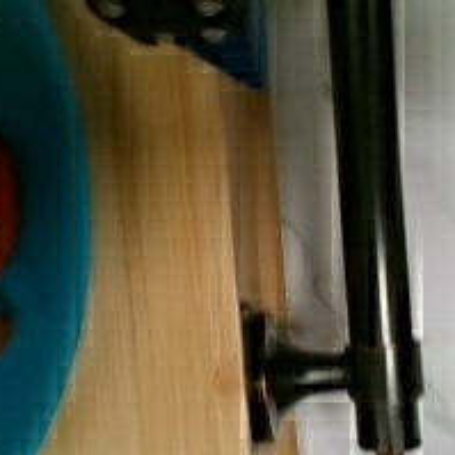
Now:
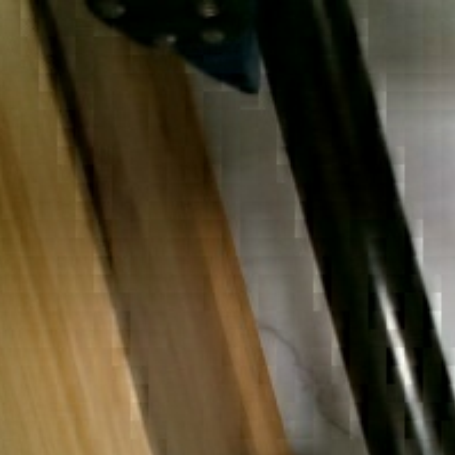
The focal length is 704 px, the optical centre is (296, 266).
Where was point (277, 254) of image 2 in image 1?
[305, 170]
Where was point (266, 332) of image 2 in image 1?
[286, 227]
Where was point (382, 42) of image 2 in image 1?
[412, 25]
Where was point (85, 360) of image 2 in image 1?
[203, 176]
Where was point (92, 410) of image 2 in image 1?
[202, 205]
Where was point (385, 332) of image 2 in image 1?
[374, 211]
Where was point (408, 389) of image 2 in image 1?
[381, 249]
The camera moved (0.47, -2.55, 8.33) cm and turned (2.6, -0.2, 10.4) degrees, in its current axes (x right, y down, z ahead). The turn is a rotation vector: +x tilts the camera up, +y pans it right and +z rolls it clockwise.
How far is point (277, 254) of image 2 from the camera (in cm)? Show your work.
Match in image 1: (305, 170)
Lens distortion: small
Without the rotation = (305, 170) rotated by (-2.6, 0.2, -10.4) degrees = (293, 202)
Parallax in y = 202 - 254 = -52 px
Pixels from centre = 202 - 266 = -64 px
Depth = (focal length · move down - pixels from centre · move ahead) / parallax = (704 · (-2.55) - (-64) · 8.33) / (-52) = (-1795.2 - (-533.12)) / (-52) = -1262.08 / (-52) = 24.3 cm
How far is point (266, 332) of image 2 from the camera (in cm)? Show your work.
Match in image 1: (286, 227)
Lens distortion: small
Without the rotation = (286, 227) rotated by (-2.6, 0.2, -10.4) degrees = (284, 261)
Parallax in y = 261 - 332 = -71 px
Pixels from centre = 261 - 266 = -5 px
Depth = (focal length · move down - pixels from centre · move ahead) / parallax = (704 · (-2.55) - (-5) · 8.33) / (-71) = (-1795.2 - (-41.65)) / (-71) = -1753.55 / (-71) = 24.7 cm
